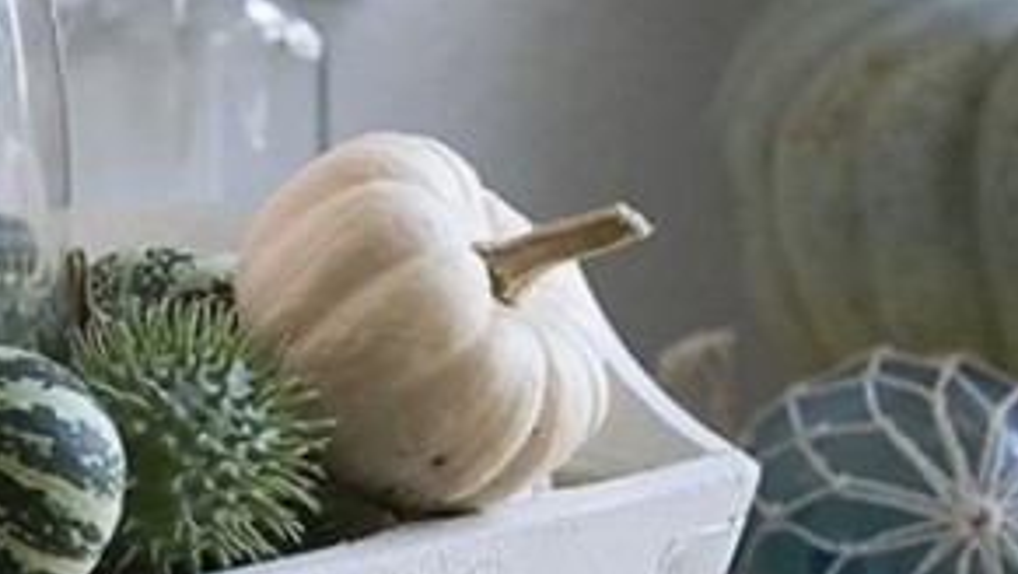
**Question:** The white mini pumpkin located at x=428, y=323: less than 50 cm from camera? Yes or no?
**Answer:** no

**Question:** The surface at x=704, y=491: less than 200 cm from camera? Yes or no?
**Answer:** yes

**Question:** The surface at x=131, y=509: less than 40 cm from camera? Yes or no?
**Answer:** no

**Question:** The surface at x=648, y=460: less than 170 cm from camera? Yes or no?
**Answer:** yes

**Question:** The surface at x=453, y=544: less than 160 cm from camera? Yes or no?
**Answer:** yes

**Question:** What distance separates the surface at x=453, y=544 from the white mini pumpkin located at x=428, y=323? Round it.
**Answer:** Close to 4 cm.

